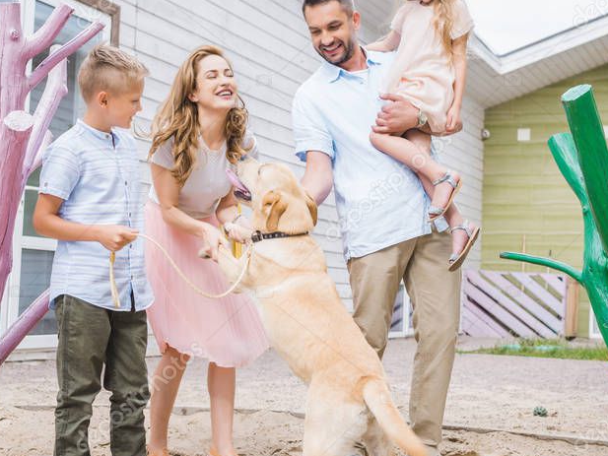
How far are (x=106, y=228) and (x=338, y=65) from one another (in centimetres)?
134

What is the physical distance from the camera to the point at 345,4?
9.45 ft

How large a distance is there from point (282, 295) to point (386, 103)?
1006mm

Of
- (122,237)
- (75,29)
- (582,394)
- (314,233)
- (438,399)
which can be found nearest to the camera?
(122,237)

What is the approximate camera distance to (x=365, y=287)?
290cm

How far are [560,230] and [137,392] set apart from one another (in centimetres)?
1161

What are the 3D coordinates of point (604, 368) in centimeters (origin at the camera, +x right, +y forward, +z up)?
(308, 719, -145)

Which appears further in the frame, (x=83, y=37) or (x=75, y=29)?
(x=75, y=29)

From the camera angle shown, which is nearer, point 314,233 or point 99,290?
point 99,290

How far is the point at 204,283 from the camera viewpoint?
2867mm

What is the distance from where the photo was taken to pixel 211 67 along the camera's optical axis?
2.70 meters

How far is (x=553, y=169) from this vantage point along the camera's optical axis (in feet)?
42.5

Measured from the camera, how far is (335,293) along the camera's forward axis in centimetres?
240

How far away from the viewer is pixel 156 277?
280 cm

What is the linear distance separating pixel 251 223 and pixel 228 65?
635 mm

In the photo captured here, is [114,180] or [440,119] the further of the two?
[440,119]

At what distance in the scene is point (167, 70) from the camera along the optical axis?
691 centimetres

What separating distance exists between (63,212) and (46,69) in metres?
0.53

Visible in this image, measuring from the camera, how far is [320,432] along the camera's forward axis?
78.8 inches

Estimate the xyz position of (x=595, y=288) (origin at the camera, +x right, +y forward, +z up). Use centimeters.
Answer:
(106, 255, -22)

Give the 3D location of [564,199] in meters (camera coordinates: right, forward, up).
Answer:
(4.74, 12.84, 0.52)

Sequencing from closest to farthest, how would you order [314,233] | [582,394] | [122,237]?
[122,237], [582,394], [314,233]

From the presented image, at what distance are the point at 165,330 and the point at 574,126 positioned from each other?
64.5 inches
